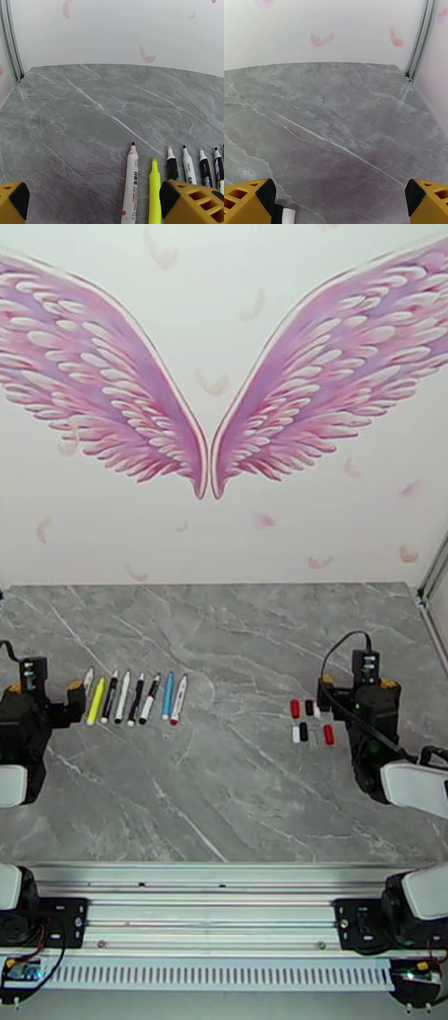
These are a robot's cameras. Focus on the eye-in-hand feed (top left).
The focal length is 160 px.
The spot at (162,10) to the pens at (172,169), how far? Best guess: 387 mm.
I want to know how far the spot at (142,204) is from the spot at (41,215). Best guess: 126 mm.
Please compute the straight-line distance between the spot at (70,6) and the spot at (168,91). roughly 331 mm
farther from camera: the pens at (172,169) or the spot at (41,215)? the pens at (172,169)
please estimate depth for the spot at (70,6) 319 mm.
